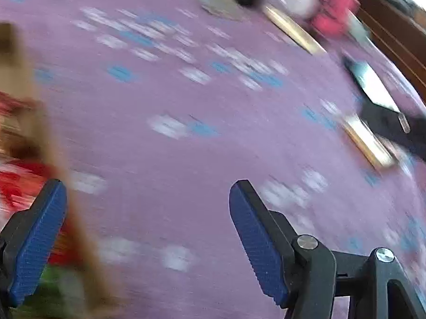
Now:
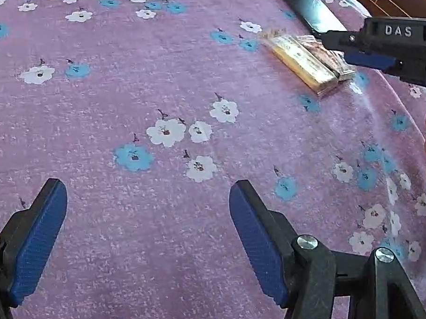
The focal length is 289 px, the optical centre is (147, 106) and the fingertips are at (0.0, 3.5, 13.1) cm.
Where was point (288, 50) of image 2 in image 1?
[358, 132]
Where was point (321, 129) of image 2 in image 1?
[380, 202]
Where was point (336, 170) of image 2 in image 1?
[387, 236]
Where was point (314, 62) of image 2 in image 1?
[378, 144]
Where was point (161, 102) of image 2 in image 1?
[271, 167]
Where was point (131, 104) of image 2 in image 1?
[250, 167]
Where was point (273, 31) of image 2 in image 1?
[348, 113]
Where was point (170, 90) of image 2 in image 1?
[277, 158]
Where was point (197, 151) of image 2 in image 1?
[296, 212]
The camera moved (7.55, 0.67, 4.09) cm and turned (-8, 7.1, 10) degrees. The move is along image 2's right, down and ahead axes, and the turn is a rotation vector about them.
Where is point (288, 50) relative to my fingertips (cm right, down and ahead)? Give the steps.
Match in image 1: (358, 132)
Lens distortion: too large to triangulate
Estimated depth ≈ 26.8 cm
Right of the camera ≈ 14.4 cm
Down from the camera ≈ -5.8 cm
From the fingertips = (right, down, depth) − fingertips = (14.4, -5.8, 26.8) − (0.0, 3.5, 13.1) = (14.4, -9.3, 13.7) cm
Between the fingers? no
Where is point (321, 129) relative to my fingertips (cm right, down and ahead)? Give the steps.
Match in image 1: (380, 202)
Lens distortion: too large to triangulate
Estimated depth ≈ 21.0 cm
Right of the camera ≈ 14.6 cm
Down from the camera ≈ 1.9 cm
From the fingertips = (right, down, depth) − fingertips = (14.6, 1.9, 21.0) − (0.0, 3.5, 13.1) = (14.6, -1.6, 7.9) cm
Between the fingers? no
